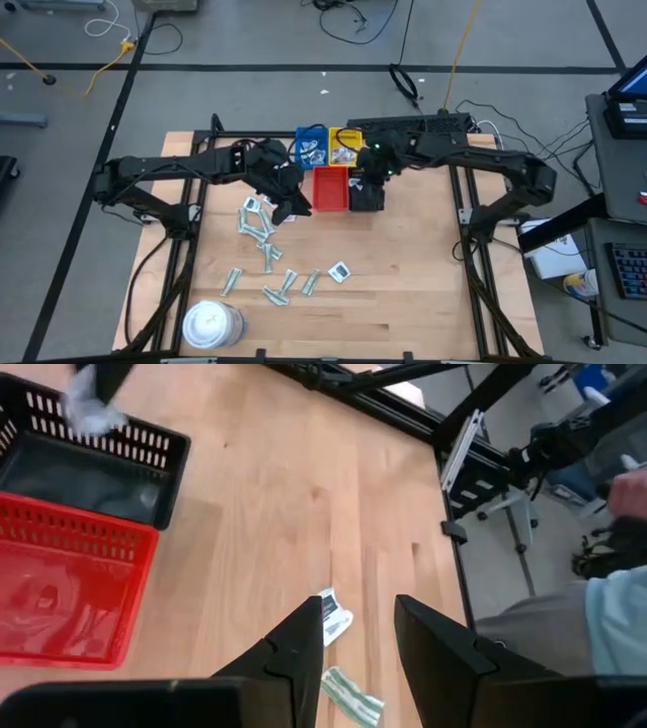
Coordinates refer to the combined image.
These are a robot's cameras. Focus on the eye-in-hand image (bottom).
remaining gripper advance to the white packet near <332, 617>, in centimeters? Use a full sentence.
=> Measured along the approach axis, the fingertips are short of the white packet near <332, 617> by 22.8 cm.
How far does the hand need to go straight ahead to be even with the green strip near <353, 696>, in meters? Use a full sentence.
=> The approach depth from the fingertips to the green strip near <353, 696> is about 0.176 m.
